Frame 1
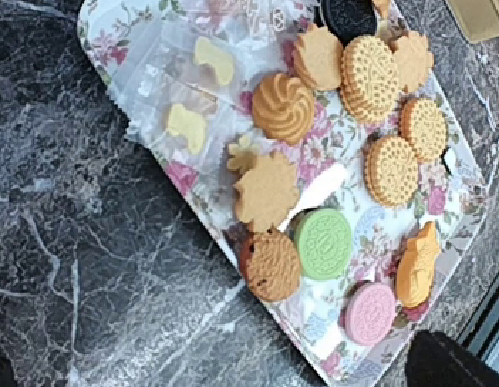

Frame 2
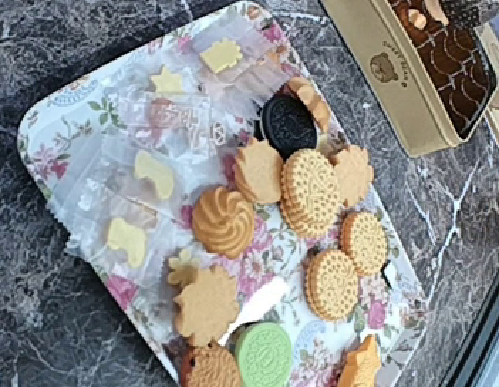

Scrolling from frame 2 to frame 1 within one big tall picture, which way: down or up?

Down.

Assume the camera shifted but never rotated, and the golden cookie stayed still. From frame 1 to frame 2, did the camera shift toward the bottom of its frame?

No.

